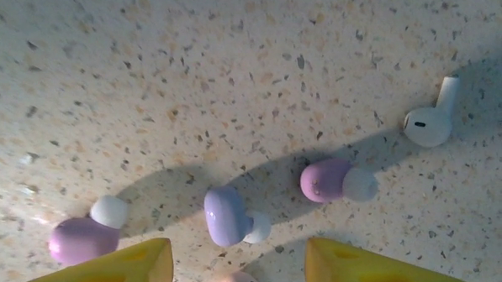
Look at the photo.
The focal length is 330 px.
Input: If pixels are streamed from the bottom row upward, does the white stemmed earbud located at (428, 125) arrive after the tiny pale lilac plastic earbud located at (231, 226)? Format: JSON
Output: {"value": "yes"}
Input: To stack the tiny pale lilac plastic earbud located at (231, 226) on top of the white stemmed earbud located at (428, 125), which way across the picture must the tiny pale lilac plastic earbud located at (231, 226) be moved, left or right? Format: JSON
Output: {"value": "right"}
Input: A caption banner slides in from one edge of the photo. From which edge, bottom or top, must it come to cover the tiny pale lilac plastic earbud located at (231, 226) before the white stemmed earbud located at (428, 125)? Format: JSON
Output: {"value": "bottom"}
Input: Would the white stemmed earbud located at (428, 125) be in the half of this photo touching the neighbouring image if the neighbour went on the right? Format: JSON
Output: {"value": "yes"}
